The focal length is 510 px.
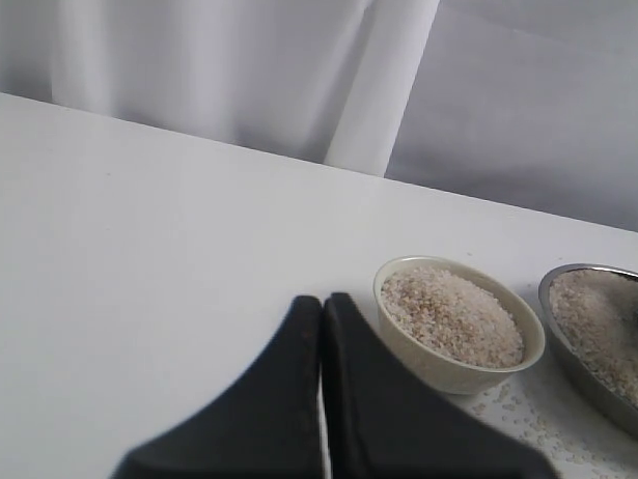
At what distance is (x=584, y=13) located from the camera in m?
0.611

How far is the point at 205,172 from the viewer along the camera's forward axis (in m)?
0.591

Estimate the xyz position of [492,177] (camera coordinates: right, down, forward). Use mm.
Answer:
(251, -90, 739)

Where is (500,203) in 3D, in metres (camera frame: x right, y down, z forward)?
(0.252, -0.050, 0.710)

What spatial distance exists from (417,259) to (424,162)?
318 mm

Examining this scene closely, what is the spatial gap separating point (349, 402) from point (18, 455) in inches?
10.95

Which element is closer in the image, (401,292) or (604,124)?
(401,292)

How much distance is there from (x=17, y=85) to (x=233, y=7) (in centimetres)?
31.0

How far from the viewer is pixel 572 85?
2.166 ft

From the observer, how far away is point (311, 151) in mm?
711

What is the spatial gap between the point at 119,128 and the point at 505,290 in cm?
49.2

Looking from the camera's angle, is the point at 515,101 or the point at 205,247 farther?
the point at 515,101

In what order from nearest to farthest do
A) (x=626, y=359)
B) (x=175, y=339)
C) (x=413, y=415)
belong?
(x=413, y=415) < (x=175, y=339) < (x=626, y=359)

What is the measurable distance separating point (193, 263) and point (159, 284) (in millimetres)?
40

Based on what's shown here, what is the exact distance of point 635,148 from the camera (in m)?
0.709

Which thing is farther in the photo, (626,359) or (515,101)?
(515,101)

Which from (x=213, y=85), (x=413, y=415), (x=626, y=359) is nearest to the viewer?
(x=413, y=415)

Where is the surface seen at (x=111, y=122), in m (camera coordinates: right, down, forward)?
(-0.264, -0.149, 0.647)

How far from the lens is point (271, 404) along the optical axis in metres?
0.071

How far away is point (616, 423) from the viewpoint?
1.246ft

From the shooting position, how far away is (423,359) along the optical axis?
0.345m

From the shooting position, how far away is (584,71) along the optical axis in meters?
0.649

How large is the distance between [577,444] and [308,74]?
19.33 inches
